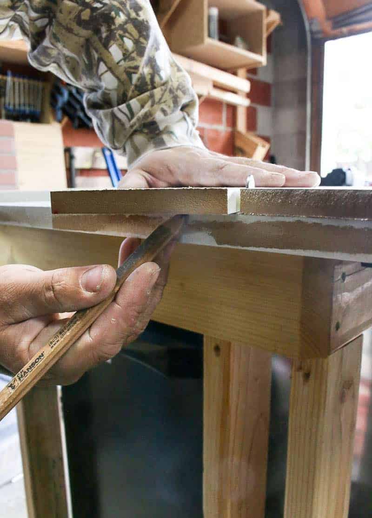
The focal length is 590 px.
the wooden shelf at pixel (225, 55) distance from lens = 93.9 in
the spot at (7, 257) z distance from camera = 44.8 in
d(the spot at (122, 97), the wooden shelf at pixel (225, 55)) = 53.4 in
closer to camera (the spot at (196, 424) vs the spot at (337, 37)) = the spot at (196, 424)
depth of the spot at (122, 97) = 45.5 in
